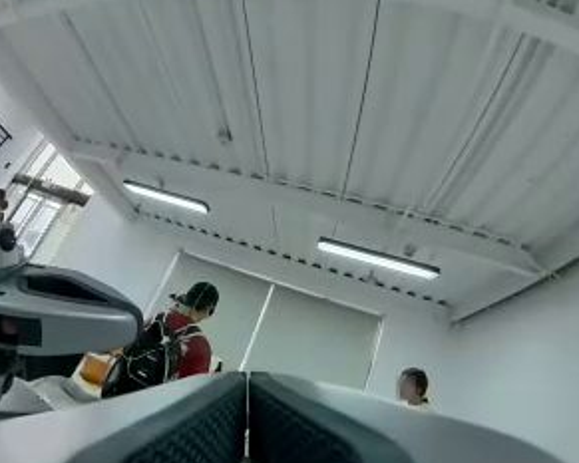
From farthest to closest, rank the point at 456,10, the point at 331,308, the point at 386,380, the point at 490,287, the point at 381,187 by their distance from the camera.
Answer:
the point at 331,308 → the point at 386,380 → the point at 490,287 → the point at 381,187 → the point at 456,10

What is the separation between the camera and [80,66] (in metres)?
2.193

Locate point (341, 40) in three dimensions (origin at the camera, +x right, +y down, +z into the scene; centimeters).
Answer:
(30.7, -106.3, 153.2)

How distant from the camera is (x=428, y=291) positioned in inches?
157.29

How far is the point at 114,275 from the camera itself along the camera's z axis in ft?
15.402

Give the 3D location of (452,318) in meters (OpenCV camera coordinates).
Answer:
(2.365, 1.239, 4.047)

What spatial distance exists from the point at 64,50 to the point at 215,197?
2293 millimetres

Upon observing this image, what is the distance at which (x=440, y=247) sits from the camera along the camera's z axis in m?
2.587

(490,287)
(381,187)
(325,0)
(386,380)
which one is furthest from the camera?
(386,380)

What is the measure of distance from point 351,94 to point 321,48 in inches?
13.82

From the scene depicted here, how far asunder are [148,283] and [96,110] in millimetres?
2901

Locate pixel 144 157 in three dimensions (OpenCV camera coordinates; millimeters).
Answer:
(-1689, -878, 3237)

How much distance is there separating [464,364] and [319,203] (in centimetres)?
285.6

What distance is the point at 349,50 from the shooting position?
5.159 ft

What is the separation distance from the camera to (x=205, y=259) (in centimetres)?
481.3

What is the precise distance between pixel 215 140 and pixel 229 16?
1217 mm

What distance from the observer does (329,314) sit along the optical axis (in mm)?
4467

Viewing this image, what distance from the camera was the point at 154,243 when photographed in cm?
493.2

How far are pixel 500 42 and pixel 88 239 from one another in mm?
6333

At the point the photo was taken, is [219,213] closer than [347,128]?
No

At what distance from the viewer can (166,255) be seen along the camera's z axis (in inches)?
189.90

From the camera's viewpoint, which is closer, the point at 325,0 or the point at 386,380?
the point at 325,0
